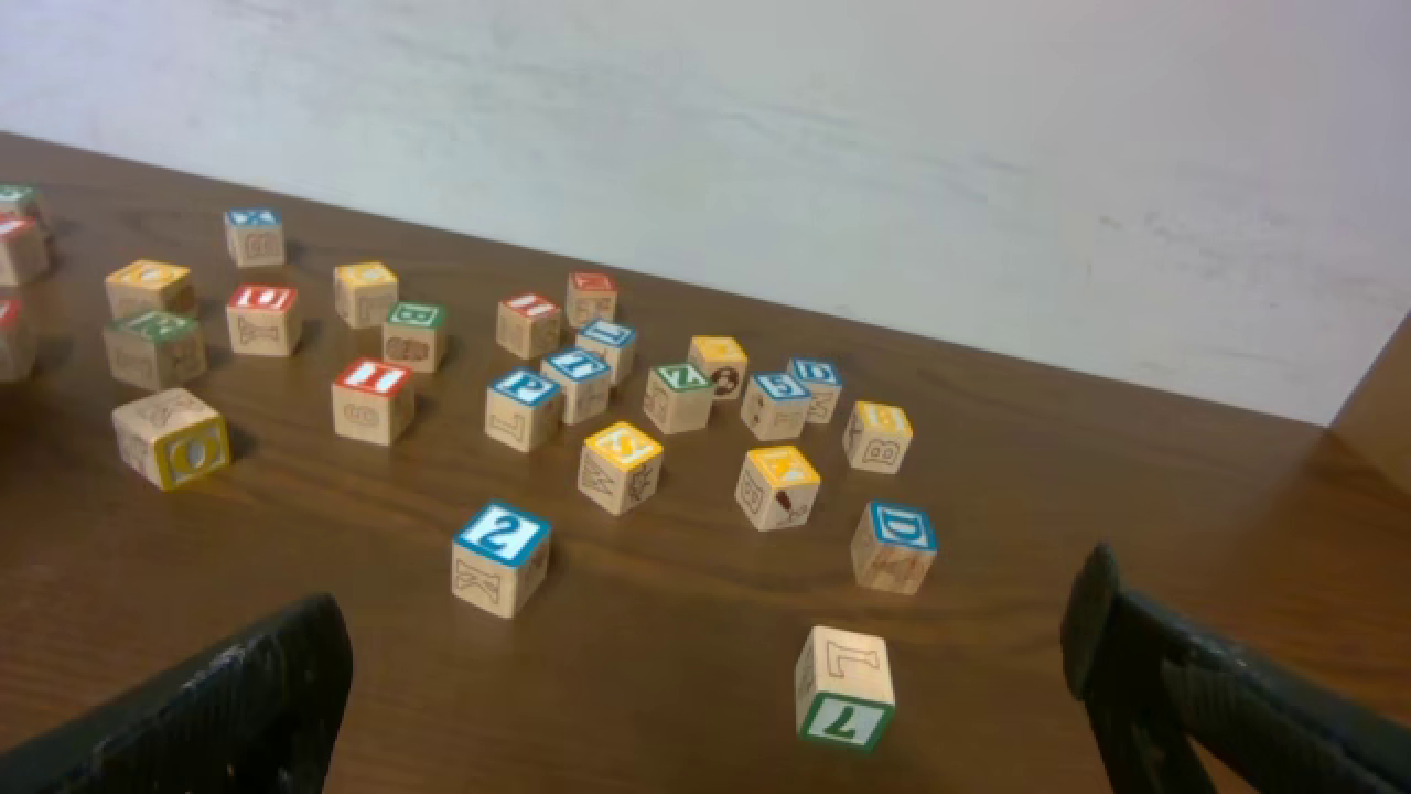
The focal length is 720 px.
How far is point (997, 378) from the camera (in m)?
0.59
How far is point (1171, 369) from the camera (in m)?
0.63
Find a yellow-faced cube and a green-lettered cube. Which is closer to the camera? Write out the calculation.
Yellow-faced cube: pixel (620, 464), depth ≈ 34.4 cm
Green-lettered cube: pixel (845, 698), depth ≈ 26.1 cm
Compare the depths: 26.1 < 34.4
Closer: green-lettered cube
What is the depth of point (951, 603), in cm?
35.5
